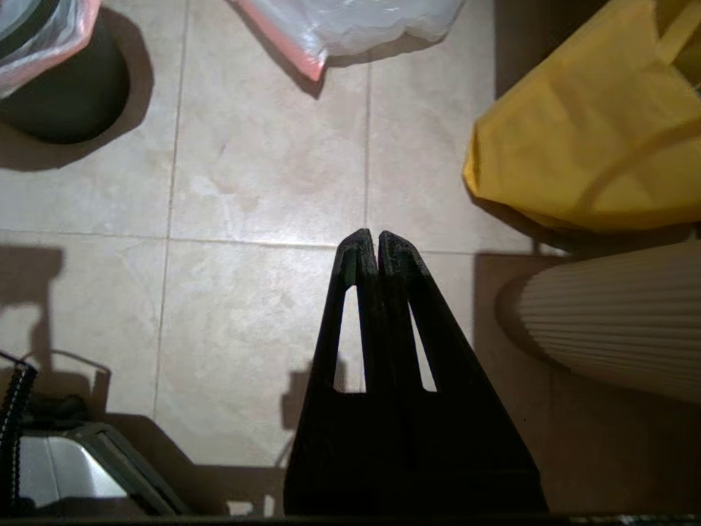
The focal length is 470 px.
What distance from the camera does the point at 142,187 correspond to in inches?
27.95

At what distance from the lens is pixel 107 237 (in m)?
0.695

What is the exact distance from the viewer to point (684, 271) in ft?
1.288

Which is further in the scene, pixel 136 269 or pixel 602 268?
pixel 136 269

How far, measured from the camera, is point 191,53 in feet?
2.436

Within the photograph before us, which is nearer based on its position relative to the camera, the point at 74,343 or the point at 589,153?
the point at 589,153

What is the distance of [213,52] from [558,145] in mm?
541

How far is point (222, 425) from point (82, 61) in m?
0.519

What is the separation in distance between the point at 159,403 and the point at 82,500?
233 millimetres

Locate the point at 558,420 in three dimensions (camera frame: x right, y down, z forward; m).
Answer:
(0.317, 0.240, 0.718)

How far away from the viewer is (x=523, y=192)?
2.104ft

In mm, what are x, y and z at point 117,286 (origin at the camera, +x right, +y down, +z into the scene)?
(-349, 35, 687)

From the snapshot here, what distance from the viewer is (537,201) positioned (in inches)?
24.85

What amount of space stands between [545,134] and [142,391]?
2.130ft

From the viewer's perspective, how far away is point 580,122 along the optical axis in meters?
0.525

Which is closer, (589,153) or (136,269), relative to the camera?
(589,153)

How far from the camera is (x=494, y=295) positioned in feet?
2.417

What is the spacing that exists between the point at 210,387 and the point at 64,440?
0.254m

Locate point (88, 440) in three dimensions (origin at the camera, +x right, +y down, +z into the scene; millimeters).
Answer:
(-260, 176, 454)

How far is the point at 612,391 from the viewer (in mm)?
731

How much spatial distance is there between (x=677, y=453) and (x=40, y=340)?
3.205 feet
